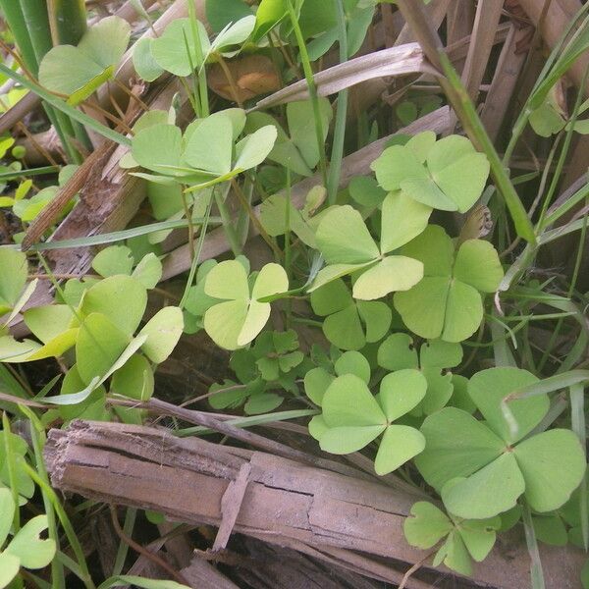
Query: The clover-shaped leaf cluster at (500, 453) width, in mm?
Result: 53 mm
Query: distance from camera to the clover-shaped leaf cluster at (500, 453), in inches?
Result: 13.5 in
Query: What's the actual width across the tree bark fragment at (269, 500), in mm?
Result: 28 mm
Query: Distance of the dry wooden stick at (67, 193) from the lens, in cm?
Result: 43.5 cm
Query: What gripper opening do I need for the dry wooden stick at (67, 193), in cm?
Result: 0.6 cm
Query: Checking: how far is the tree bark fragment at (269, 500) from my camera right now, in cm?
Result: 36.3 cm
